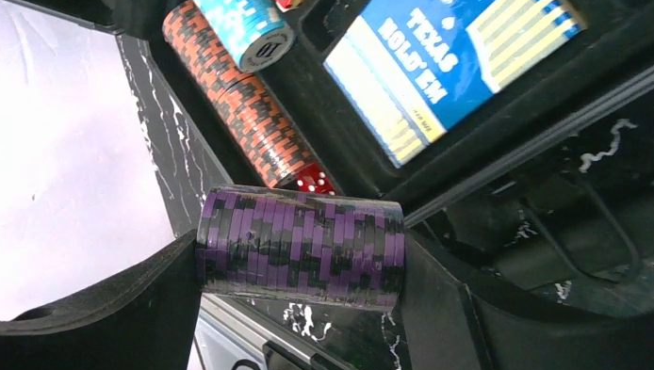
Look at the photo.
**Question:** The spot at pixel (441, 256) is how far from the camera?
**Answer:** The spot at pixel (441, 256) appears at a camera distance of 110 millimetres.

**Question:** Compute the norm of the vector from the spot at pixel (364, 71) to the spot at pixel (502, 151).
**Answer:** Measured in 3D, the distance from the spot at pixel (364, 71) to the spot at pixel (502, 151) is 73 millimetres.

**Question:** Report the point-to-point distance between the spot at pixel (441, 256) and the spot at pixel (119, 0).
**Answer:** A straight line from the spot at pixel (441, 256) to the spot at pixel (119, 0) would be 268 millimetres long.

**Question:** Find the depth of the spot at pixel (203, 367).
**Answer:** In this image, the depth of the spot at pixel (203, 367) is roughly 657 millimetres.

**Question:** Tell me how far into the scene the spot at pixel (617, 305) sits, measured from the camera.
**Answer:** Looking through the camera, the spot at pixel (617, 305) is about 188 millimetres away.

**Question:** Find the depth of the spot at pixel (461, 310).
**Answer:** The camera sees the spot at pixel (461, 310) at a depth of 80 millimetres.

